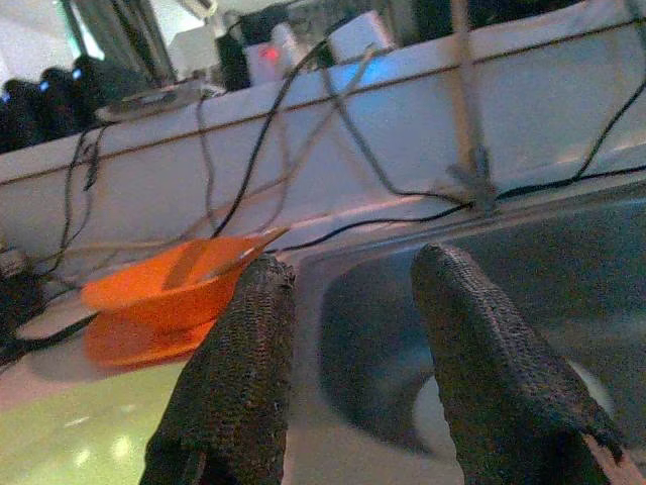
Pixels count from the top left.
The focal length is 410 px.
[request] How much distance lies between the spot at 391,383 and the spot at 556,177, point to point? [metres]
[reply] ~0.379 metres
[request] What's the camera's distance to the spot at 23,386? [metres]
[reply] ~0.395 metres
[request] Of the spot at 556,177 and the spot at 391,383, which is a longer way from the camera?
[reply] the spot at 556,177
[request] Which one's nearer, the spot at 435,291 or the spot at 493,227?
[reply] the spot at 435,291
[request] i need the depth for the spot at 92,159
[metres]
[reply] ~0.542 metres
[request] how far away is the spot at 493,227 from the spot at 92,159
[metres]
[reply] ~0.531 metres
